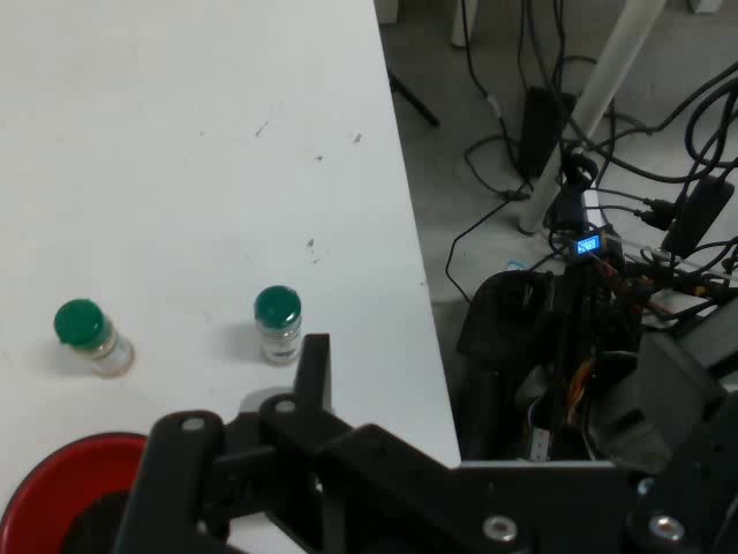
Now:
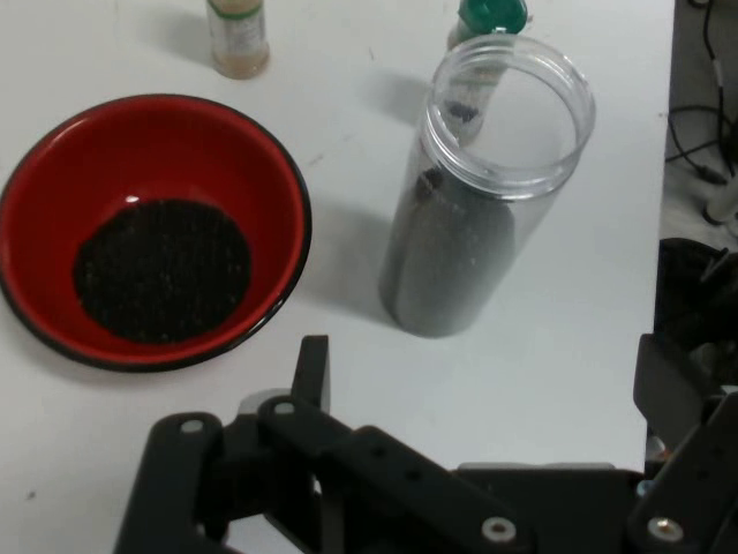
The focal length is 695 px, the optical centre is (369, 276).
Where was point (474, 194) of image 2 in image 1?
hidden
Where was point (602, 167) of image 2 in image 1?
[393, 342]
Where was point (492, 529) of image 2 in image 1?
on the gripper
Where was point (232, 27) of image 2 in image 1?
[102, 359]
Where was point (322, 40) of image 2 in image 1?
[168, 319]
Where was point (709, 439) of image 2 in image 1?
on the gripper
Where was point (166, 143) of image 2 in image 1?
[86, 468]
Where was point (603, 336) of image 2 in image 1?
hidden
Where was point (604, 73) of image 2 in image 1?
[375, 266]
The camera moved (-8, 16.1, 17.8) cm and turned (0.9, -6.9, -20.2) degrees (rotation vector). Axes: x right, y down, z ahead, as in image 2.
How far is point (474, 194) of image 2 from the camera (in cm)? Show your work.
In image 1: hidden, so can't triangulate
Depth ≈ 26.4 cm
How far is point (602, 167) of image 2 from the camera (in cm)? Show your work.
In image 1: (393, 342)
Lens distortion: small
Without the rotation = (393, 342) rotated by (-0.9, 6.9, 20.2) degrees = (449, 372)
Shift in y = 372 - 167 = 205 px
Pixels from centre = 372 - 276 = 96 px
Depth = (focal length * move down - pixels from centre * move ahead) / shift = (695 * 16.1 - 96 * 17.8) / 205 = (11189.5 - 1708.8) / 205 = 9480.7 / 205 = 46.2 cm
